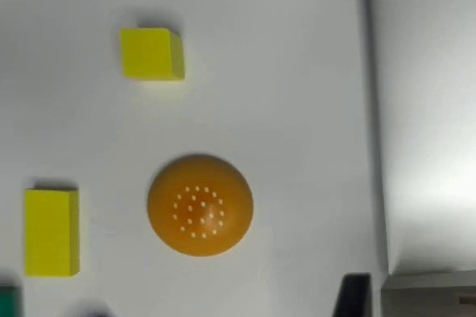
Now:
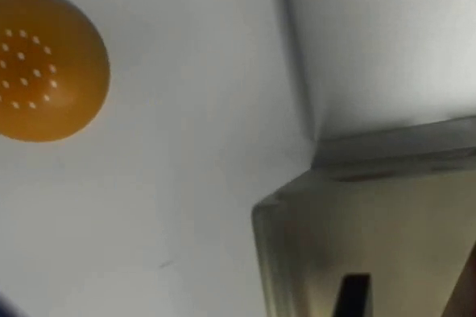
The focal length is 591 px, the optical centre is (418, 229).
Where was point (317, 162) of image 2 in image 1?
[386, 286]
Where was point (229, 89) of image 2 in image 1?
[332, 232]
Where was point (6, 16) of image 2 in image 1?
[196, 177]
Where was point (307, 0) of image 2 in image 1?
[394, 182]
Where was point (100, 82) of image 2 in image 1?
[246, 219]
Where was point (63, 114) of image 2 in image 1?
[220, 240]
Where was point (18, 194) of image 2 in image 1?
[175, 289]
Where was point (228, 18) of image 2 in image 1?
[339, 186]
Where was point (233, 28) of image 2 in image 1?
[341, 193]
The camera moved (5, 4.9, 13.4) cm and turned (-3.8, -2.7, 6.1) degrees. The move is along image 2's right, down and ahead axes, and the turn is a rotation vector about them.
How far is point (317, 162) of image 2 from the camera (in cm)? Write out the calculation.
Same point in image 1: (386, 286)
Lens distortion: small
Without the rotation = (386, 286) rotated by (3.8, 2.7, -6.1) degrees = (418, 248)
Disparity in x = 418 - 317 = 101 px
Pixels from centre = 418 - 418 = 0 px
Depth = (focal length × move right - pixels from centre × move ahead) / disparity = (591 × 5 - 0 × 13.4) / 101 = (2955 - 0) / 101 = 2955 / 101 = 29.3 cm
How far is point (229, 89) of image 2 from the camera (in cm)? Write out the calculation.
Same point in image 1: (332, 232)
Lens distortion: small
Without the rotation = (332, 232) rotated by (3.8, 2.7, -6.1) degrees = (359, 201)
Disparity in x = 359 - 229 = 130 px
Pixels from centre = 359 - 418 = -59 px
Depth = (focal length × move right - pixels from centre × move ahead) / disparity = (591 × 5 - (-59) × 13.4) / 130 = (2955 - (-790.6)) / 130 = 3745.6 / 130 = 28.8 cm
